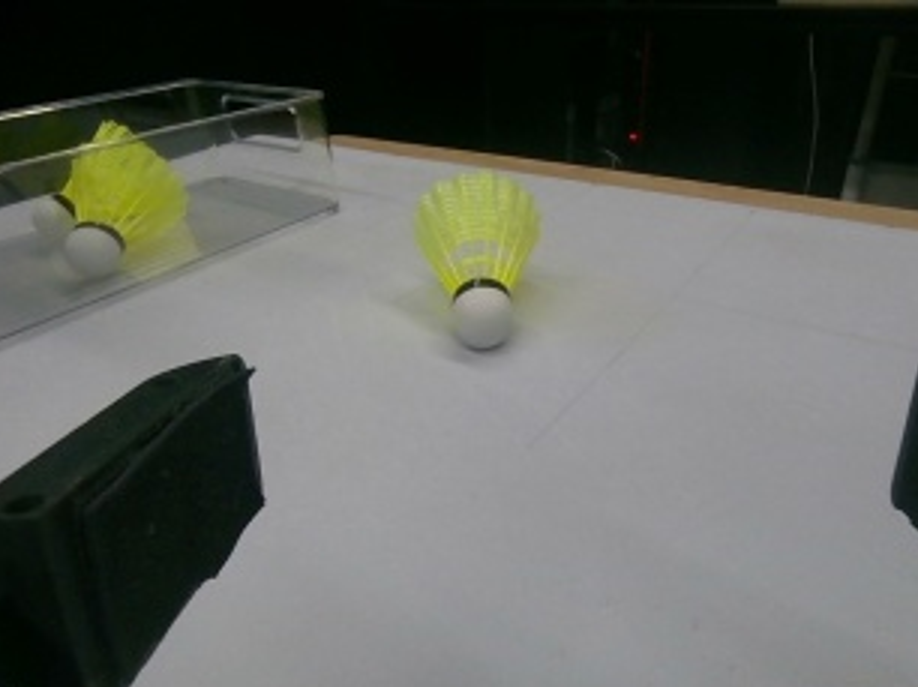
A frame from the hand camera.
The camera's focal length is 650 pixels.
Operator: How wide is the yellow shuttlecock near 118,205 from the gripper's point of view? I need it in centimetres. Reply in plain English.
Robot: 6.5 centimeters
